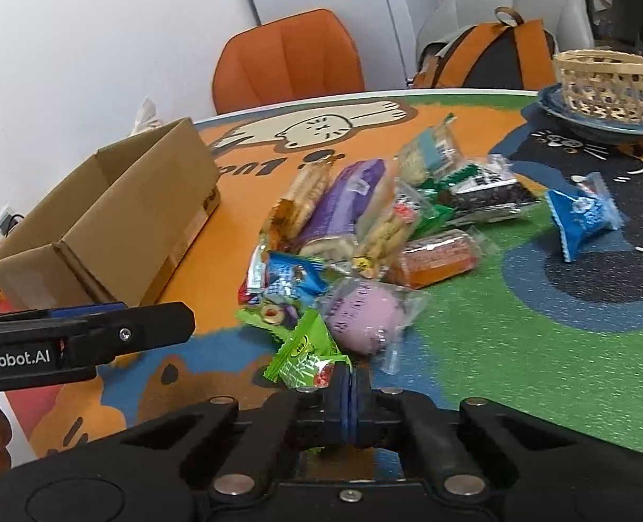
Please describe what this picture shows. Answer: A black robotic gripper is positioned before a pile of packaged snacks on a colourful, cartoon-patterned table, with an open cardboard box to the left and a woven basket to the right.
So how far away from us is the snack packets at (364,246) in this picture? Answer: 22.5 centimeters
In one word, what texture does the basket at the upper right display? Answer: Woven
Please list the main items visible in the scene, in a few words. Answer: Packaged snacks, cardboard box, basket, plate, orange chair, backpack, robotic gripper
